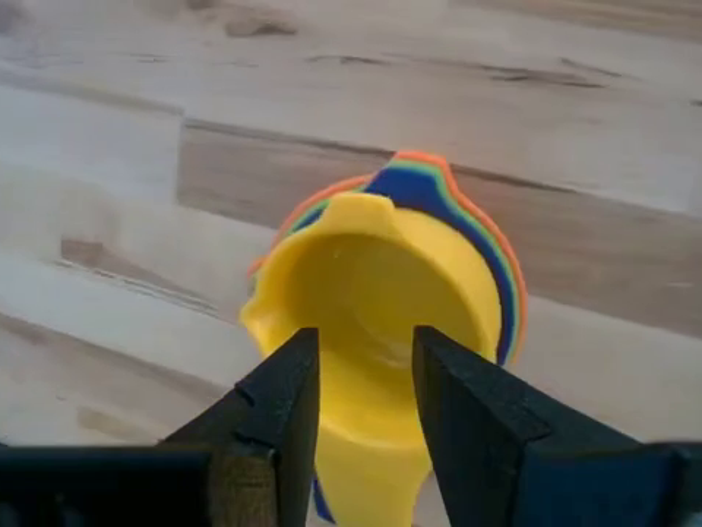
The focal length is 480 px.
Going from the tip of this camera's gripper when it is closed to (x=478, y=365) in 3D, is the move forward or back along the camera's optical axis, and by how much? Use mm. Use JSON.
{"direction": "back", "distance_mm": 25}

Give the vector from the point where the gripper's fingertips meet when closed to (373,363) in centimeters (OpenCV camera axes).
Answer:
(0.3, 1.6, 5.7)

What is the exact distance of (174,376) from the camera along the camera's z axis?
0.809 ft

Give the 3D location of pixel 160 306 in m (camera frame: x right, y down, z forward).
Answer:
(-0.097, 0.022, 0.236)

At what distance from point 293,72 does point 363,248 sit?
0.285ft

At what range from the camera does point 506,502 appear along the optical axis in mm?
65

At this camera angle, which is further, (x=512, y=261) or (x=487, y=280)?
(x=512, y=261)

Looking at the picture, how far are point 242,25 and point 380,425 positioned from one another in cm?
16.3

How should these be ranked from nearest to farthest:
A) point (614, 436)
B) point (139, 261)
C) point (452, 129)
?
point (614, 436)
point (452, 129)
point (139, 261)

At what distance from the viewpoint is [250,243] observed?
21.7cm

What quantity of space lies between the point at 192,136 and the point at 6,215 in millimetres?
120

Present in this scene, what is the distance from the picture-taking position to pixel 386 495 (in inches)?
6.42

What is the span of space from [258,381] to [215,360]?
0.175 meters

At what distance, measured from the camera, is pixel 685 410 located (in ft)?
0.654

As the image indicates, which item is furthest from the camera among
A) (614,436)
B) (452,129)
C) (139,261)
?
(139,261)

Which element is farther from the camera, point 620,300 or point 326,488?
point 620,300

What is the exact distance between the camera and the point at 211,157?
209mm

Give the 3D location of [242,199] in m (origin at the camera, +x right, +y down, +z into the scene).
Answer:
(-0.049, -0.029, 0.211)

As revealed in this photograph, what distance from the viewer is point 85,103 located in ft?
0.700

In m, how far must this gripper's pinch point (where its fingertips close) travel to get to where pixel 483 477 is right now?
0.043

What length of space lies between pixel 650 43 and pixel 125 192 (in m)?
0.222

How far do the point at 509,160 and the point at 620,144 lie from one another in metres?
0.038

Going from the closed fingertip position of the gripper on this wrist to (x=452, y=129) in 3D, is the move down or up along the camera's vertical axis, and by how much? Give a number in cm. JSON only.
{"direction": "up", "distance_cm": 7.1}

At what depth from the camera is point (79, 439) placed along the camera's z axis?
0.898ft

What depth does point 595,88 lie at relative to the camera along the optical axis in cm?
17.4

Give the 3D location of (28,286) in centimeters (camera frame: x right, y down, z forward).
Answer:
(-17.7, 1.2, 25.0)
